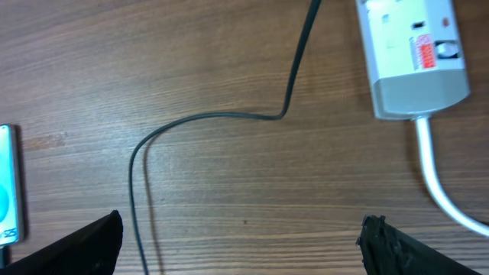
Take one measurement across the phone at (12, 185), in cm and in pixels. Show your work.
Real size ~ 14.1 cm
Opposite edges: (12, 125), (12, 243)
Apparent size = 243 - 125 = 118 px
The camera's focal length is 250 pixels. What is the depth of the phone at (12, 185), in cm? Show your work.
Depth = focal length * real size / apparent size = 250 * 14.1 / 118 = 29.9 cm
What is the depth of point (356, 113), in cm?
22.5
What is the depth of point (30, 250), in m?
0.286
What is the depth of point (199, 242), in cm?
24.3
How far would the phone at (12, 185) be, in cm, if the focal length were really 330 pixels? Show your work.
Depth = focal length * real size / apparent size = 330 * 14.1 / 118 = 39.4 cm
